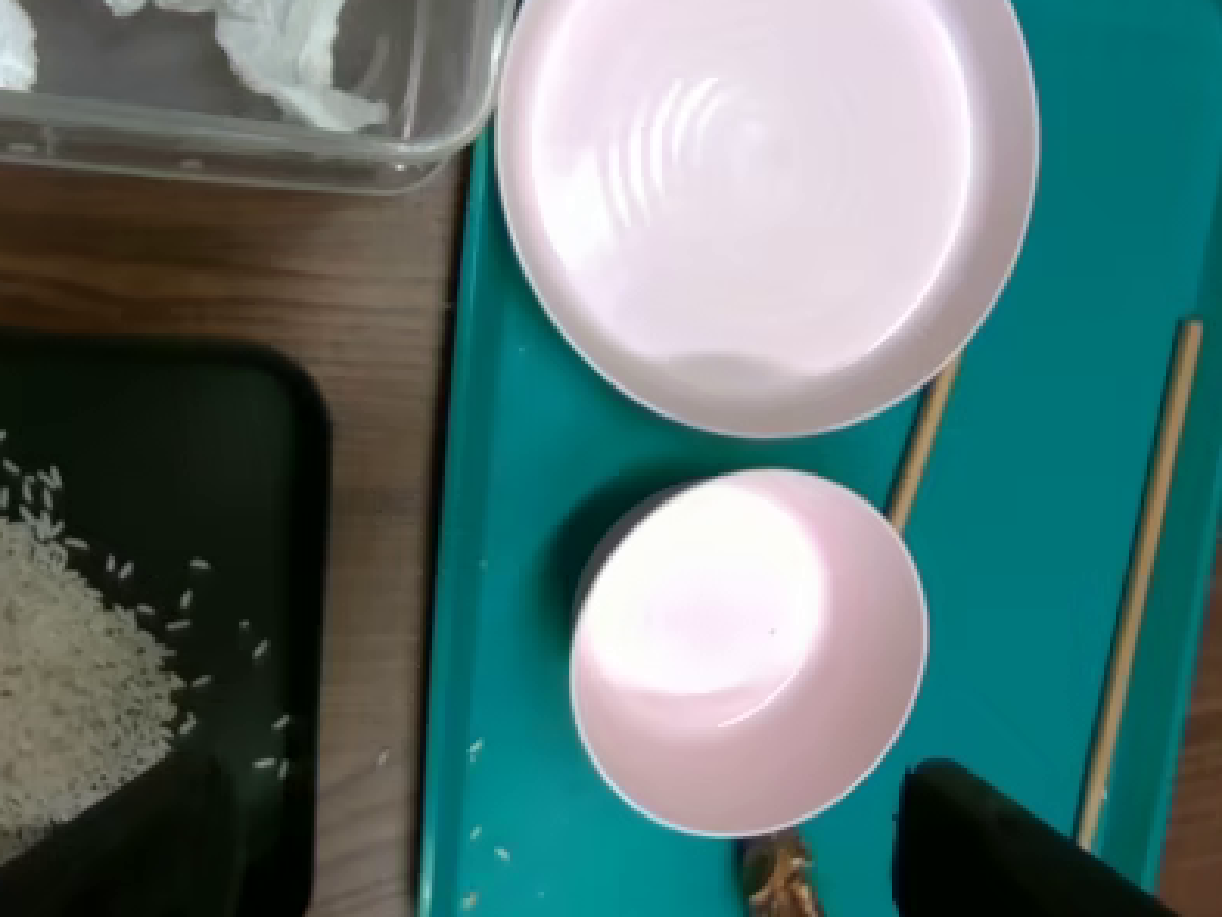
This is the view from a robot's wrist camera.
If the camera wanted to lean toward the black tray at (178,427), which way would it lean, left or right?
left
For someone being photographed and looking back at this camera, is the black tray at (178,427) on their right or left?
right
